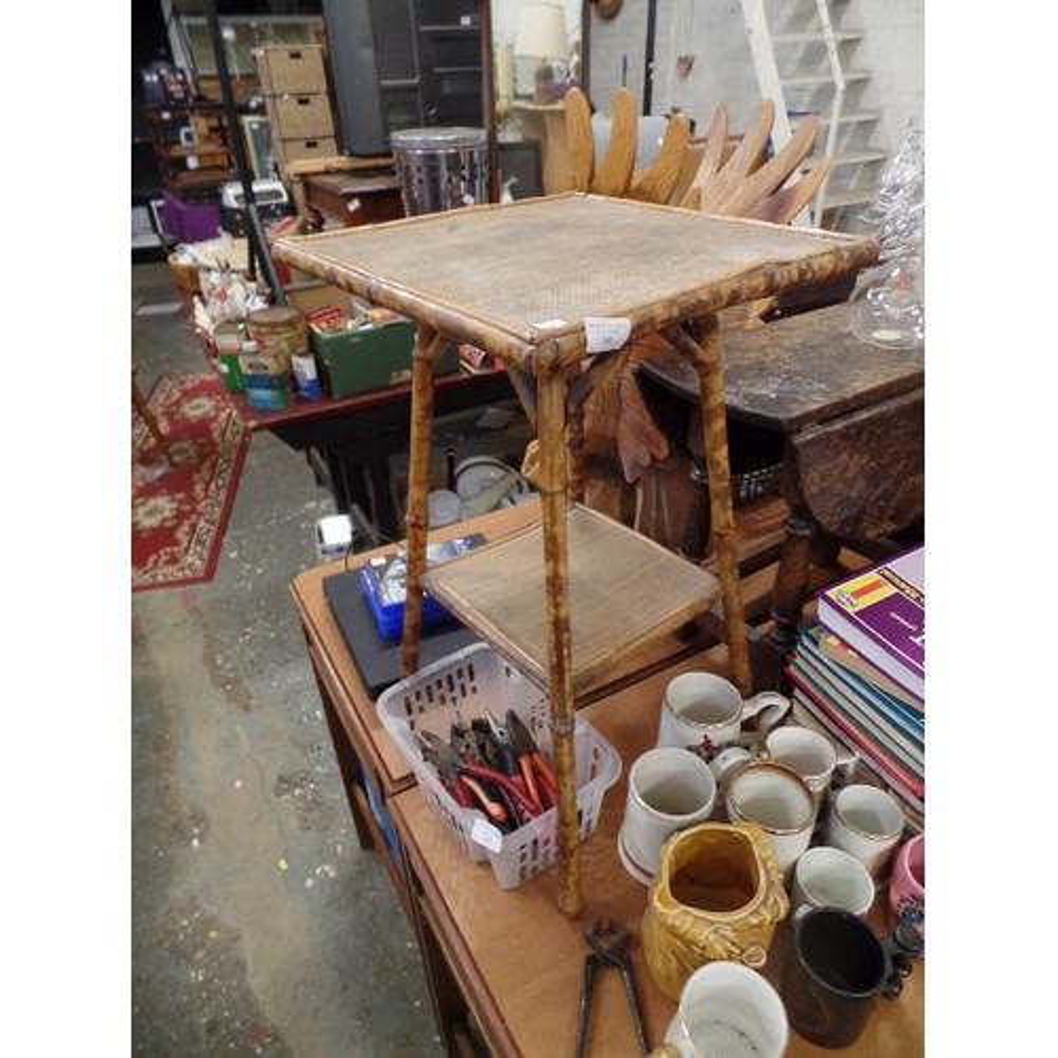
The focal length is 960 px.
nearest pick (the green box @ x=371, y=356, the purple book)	the purple book
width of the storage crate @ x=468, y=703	18.7 cm
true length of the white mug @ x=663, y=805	13.9 cm
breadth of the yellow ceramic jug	12.0 cm
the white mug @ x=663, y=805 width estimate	8.2 cm
